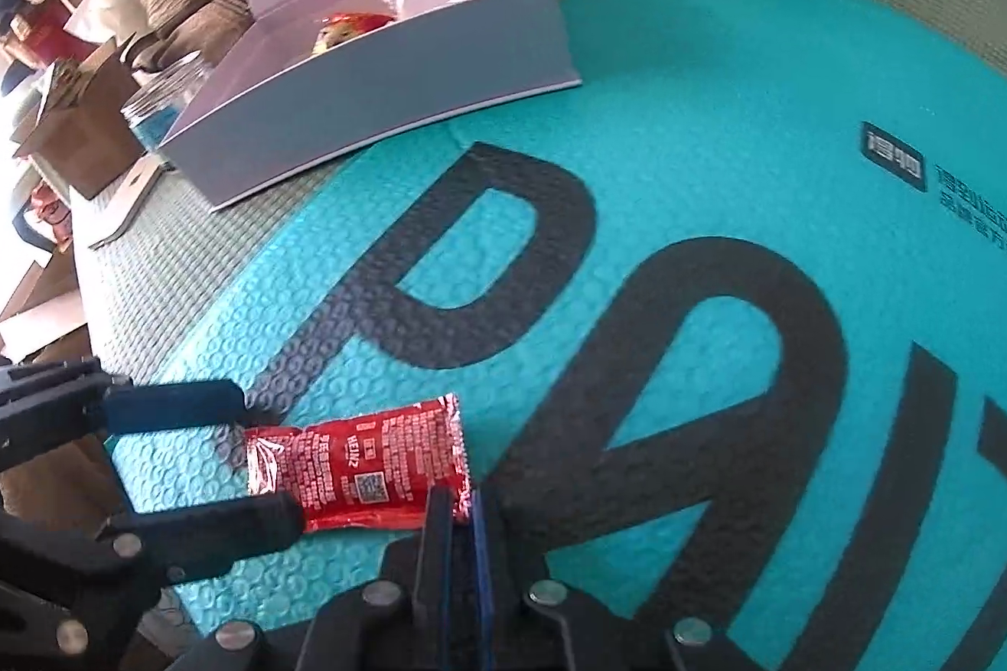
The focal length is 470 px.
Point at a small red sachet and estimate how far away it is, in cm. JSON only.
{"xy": [370, 472], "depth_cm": 13.1}
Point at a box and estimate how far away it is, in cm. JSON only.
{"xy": [285, 130], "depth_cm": 20.7}
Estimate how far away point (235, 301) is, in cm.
19.7
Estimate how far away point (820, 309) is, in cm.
11.9
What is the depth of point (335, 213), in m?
0.202
